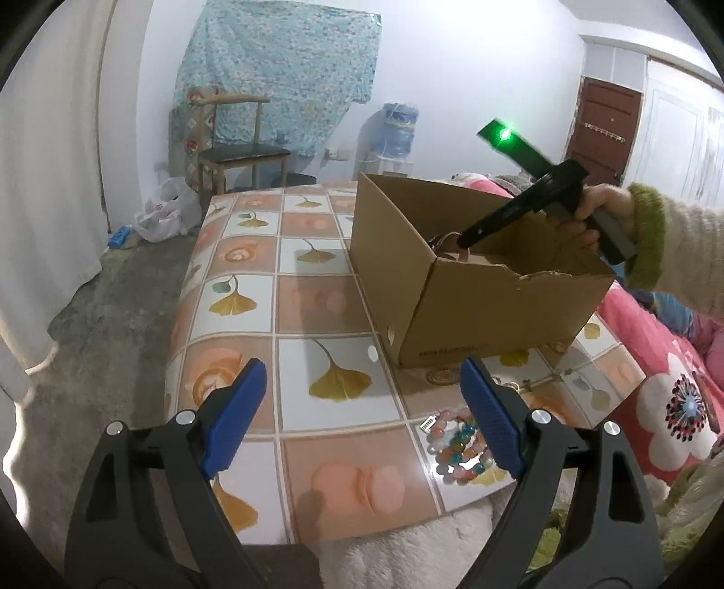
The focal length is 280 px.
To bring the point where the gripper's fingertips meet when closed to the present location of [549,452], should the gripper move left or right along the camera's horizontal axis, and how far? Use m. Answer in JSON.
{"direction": "right", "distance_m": 0.049}

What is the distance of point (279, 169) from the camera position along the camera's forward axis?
1567mm

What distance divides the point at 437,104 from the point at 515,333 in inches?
81.76

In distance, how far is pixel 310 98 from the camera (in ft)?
4.925

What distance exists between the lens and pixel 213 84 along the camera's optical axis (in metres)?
1.209

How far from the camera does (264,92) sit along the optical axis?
4.516 feet

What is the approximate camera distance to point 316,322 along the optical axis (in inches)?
10.49

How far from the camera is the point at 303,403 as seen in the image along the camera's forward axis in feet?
0.637

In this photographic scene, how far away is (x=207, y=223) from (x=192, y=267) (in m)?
0.144

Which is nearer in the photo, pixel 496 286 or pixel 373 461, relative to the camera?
pixel 373 461

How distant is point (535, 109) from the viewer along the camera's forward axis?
6.043 feet

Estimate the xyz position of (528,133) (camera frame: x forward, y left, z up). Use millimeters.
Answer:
(1991, -1549, 1460)

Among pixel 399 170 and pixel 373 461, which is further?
pixel 399 170

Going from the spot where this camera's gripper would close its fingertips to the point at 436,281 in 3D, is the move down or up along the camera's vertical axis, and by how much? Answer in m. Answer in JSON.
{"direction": "up", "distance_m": 0.039}

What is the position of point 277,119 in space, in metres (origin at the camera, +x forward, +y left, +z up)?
(1.522, 0.573, 1.112)

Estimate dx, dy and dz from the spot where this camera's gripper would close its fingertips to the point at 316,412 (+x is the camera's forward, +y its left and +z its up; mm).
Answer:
(59, 35, -57)

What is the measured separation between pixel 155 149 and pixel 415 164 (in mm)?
1837

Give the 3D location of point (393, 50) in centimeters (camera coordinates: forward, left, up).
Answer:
(138.5, -20.1, 163.6)

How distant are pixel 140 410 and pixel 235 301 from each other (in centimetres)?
61.4

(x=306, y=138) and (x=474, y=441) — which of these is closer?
(x=474, y=441)

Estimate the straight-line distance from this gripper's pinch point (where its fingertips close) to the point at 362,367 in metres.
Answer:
0.108

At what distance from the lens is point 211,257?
1.087ft

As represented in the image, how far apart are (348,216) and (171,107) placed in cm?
169.2

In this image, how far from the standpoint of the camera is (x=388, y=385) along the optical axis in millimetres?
222

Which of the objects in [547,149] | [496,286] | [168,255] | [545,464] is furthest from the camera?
[547,149]

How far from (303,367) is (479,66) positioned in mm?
2449

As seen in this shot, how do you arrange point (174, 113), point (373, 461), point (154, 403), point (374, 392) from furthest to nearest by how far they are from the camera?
point (174, 113), point (154, 403), point (374, 392), point (373, 461)
